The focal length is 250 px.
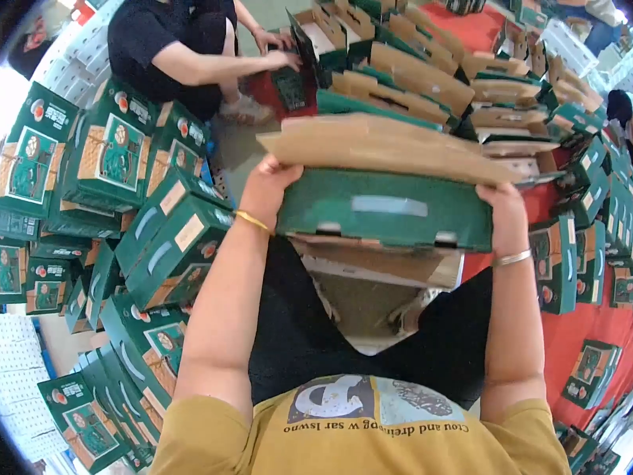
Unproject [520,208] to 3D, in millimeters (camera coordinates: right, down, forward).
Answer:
(276, -42, 245)

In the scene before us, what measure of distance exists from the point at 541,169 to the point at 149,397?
1292 mm

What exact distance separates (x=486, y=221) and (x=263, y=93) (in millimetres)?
857

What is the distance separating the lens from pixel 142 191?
509 millimetres

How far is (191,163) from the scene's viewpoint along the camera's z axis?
69.4 centimetres

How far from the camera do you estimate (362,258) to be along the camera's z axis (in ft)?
1.672

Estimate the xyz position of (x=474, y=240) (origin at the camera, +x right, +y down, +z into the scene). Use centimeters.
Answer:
(22.1, 0.4, 29.3)

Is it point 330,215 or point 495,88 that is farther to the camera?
point 495,88

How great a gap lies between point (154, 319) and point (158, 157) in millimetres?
432

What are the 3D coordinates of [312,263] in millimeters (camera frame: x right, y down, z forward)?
(-10, 59, 550)

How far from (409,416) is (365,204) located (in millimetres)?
266

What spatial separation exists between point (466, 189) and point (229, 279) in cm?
34.7

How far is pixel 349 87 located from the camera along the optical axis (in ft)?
1.843

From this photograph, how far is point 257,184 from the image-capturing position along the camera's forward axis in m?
0.316

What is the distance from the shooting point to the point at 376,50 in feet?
1.791

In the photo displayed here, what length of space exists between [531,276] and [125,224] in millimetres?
863

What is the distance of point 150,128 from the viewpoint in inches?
20.81

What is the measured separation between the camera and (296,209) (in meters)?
0.341

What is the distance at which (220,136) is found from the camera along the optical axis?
84.7 cm
